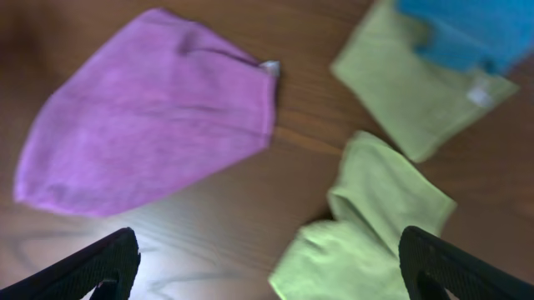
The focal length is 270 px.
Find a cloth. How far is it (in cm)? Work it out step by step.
Position in the image: (150, 150)
Edge pixels: (17, 168), (252, 58)
Apparent size = sqrt((252 - 17)^2 + (168 - 58)^2) = 259 px
Real size: about 33.5 cm
Depth = focal length * real size / apparent size = 270 * 33.5 / 259 = 34.9 cm
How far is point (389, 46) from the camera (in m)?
0.36
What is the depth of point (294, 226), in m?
0.36
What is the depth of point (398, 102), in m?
0.35
